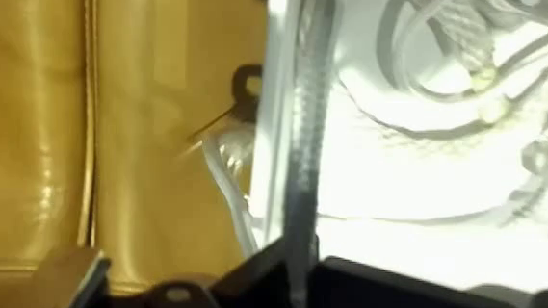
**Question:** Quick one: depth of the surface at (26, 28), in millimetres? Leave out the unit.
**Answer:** 388

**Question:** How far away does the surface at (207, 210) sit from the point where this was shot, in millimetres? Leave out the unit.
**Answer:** 438

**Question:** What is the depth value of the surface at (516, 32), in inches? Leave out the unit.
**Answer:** 15.0

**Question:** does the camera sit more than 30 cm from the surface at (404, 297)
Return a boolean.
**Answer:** False

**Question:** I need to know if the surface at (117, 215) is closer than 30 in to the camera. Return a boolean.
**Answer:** True

